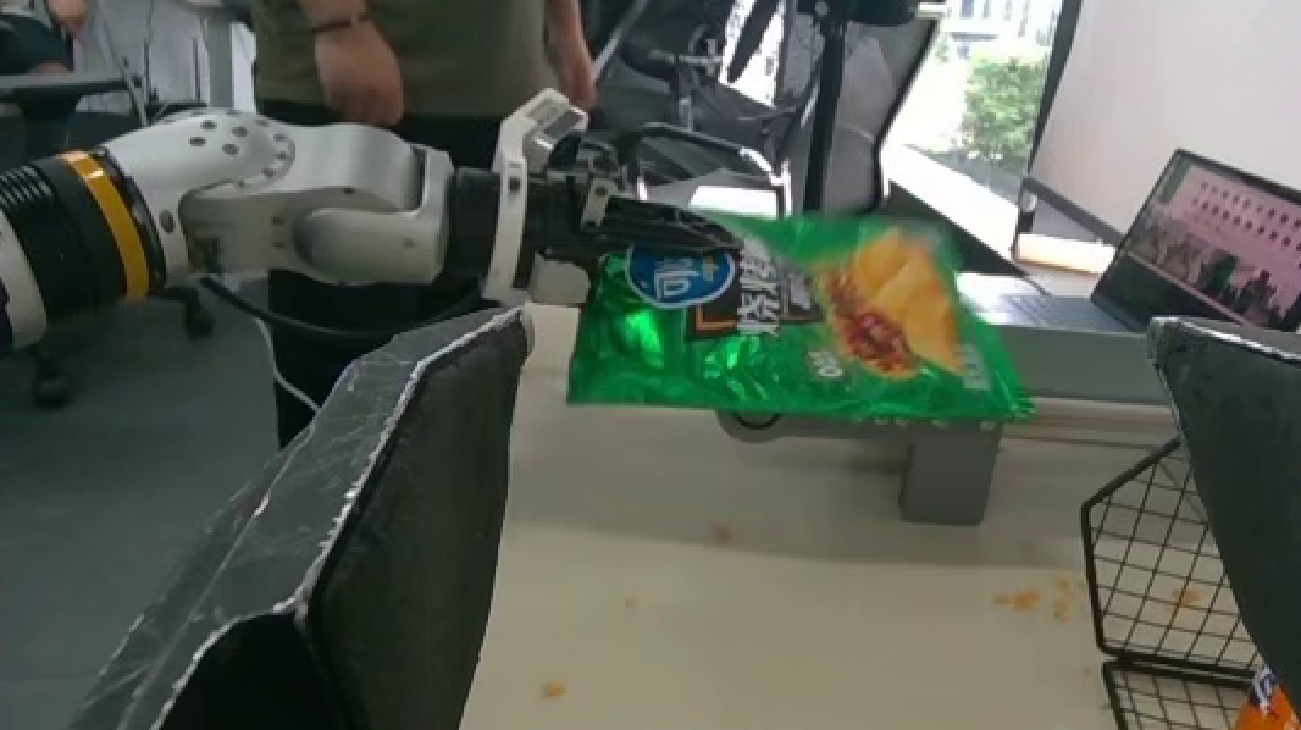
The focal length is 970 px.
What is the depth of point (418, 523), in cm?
7.1
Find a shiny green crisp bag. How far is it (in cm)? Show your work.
Location: (838, 318)
Endpoints: (587, 305), (982, 322)
Span in the image = √((982 − 587)² + (322 − 305)²) = 395 px
Actual span ≈ 19.1 cm
Depth = focal length × actual span ÷ span in the image = 970 × 19.1 ÷ 395 = 46.9 cm
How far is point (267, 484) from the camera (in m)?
0.065
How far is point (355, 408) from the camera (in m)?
0.072
